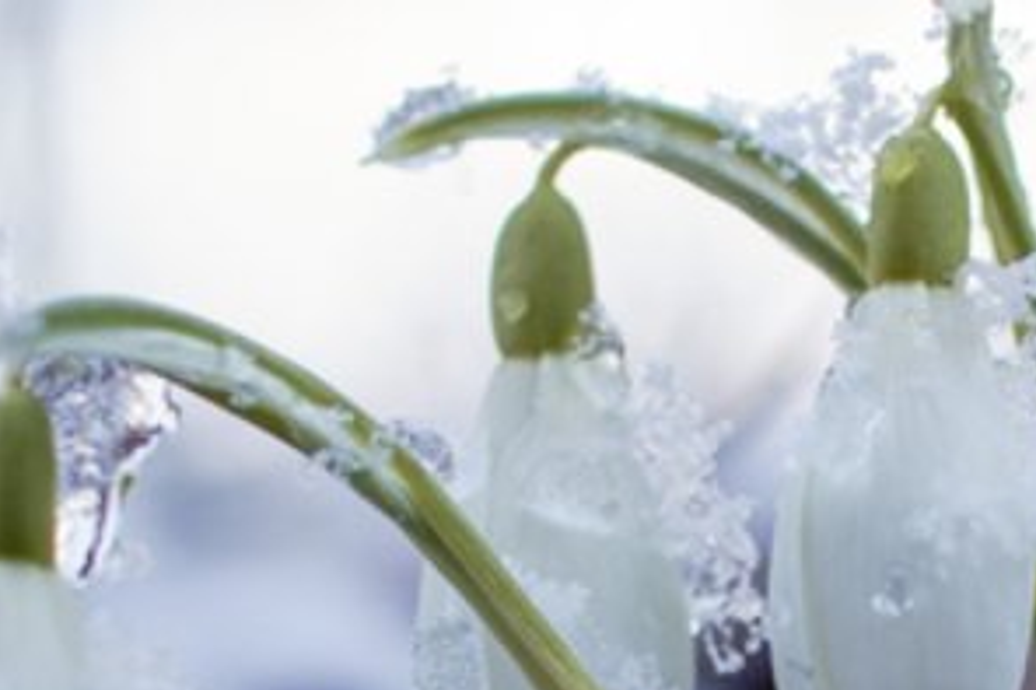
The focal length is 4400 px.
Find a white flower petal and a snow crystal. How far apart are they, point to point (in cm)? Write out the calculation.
White flower petal: pixel (586, 593), depth ≈ 15.7 cm
Snow crystal: pixel (698, 516), depth ≈ 15.9 cm
Difference across the image ≈ 0.5 cm
Depth difference = 15.9 − 15.7 = 0.2 cm
Total distance = √(difference across the image² + depth difference²) = √(0.5² + 0.2²) = 0.5 cm
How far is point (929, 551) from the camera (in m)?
0.150
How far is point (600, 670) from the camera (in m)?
0.156
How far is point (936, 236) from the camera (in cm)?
15.4
